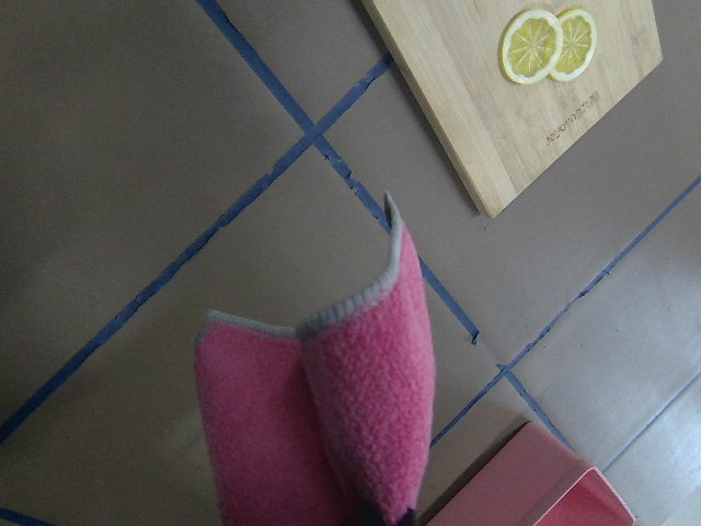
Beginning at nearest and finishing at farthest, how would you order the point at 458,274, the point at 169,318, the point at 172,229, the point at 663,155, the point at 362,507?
the point at 362,507, the point at 172,229, the point at 169,318, the point at 458,274, the point at 663,155

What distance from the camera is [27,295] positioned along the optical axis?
355mm

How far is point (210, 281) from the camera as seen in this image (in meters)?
0.410

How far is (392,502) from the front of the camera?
14.2 centimetres

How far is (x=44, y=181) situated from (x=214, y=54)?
139mm

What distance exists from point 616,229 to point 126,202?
1.756ft

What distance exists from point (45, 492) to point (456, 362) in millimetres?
415

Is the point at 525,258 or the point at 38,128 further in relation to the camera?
the point at 525,258

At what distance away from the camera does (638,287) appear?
26.72 inches

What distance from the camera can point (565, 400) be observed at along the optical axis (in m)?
0.718

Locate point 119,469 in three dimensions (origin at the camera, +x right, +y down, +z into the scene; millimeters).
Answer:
(-203, 179, 446)

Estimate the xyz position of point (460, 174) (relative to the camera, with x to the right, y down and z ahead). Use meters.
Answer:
(0.100, -0.083, 0.466)

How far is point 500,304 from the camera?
573 mm

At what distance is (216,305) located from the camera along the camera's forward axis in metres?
0.421

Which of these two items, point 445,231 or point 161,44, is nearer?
point 161,44

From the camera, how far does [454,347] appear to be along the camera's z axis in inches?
22.44

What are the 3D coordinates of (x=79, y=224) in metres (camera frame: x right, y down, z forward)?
(-0.187, -0.029, 0.350)

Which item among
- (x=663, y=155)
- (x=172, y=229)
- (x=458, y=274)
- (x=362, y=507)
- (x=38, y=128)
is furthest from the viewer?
(x=663, y=155)

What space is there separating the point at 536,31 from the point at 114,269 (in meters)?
0.384

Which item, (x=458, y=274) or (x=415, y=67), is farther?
(x=458, y=274)

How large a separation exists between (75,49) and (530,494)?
0.651 m

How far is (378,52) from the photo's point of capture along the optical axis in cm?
39.1

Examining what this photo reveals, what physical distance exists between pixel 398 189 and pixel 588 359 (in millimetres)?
427
